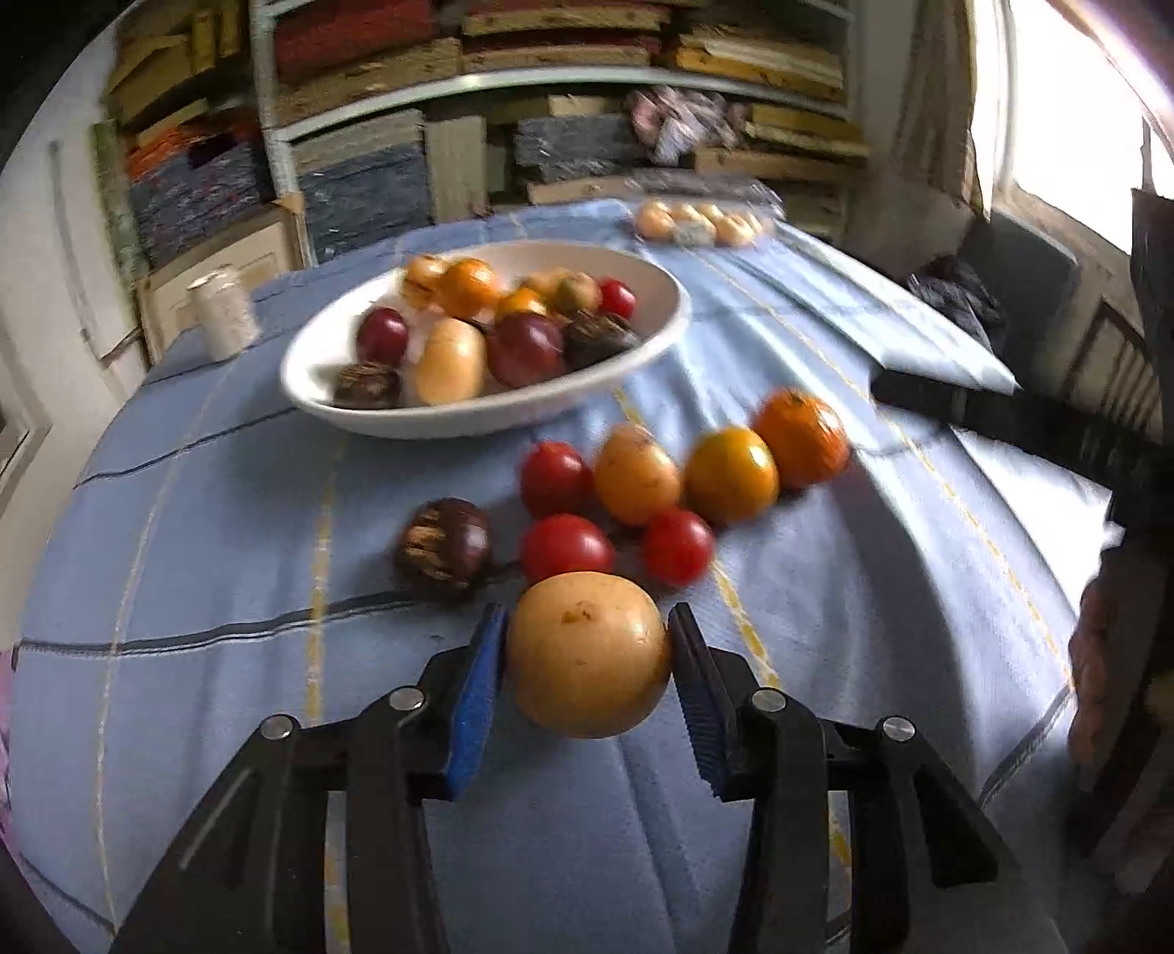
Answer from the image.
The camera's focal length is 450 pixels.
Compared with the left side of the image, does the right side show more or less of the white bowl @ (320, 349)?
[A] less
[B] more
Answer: A
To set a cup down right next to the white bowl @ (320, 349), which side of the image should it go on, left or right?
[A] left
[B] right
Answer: A
